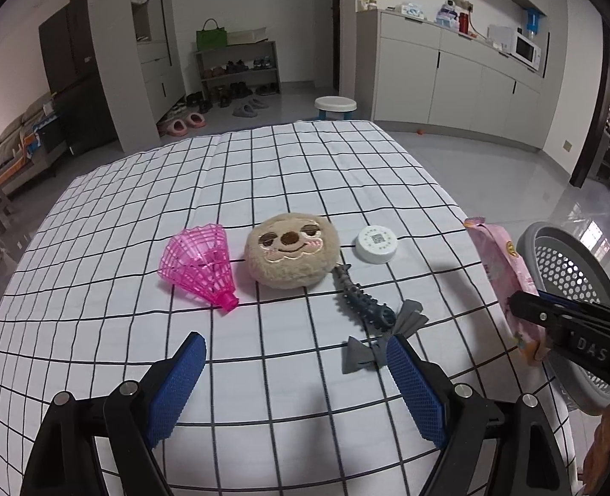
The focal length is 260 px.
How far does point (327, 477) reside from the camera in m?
0.112

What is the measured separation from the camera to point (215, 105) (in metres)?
2.231

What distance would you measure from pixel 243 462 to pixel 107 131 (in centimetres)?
287.7

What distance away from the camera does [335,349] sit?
17.5cm

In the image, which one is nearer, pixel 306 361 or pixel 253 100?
pixel 306 361

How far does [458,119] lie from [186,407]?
2.094m

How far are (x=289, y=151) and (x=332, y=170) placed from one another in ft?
0.279

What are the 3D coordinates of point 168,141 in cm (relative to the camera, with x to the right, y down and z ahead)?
(-98.1, -79.6, 161.1)

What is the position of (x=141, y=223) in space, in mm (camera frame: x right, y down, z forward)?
(-201, -33, 277)

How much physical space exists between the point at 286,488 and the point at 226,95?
2814 mm

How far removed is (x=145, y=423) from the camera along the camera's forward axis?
0.052 m

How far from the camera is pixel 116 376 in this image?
0.150m

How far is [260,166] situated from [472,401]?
1.157 feet

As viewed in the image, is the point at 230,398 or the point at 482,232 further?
the point at 482,232

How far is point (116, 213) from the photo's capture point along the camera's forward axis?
29.7 cm

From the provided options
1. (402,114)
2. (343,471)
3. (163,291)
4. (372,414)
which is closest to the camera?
(343,471)

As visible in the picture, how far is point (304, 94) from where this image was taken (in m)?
2.308

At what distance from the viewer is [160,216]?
0.284 metres

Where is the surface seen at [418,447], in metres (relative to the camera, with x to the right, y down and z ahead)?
(0.075, 0.126, 0.121)

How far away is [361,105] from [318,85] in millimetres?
1383

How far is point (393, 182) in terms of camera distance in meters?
0.320

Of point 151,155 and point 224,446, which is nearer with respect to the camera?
point 224,446

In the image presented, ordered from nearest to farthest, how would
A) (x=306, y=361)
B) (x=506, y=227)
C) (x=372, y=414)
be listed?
(x=372, y=414) → (x=306, y=361) → (x=506, y=227)
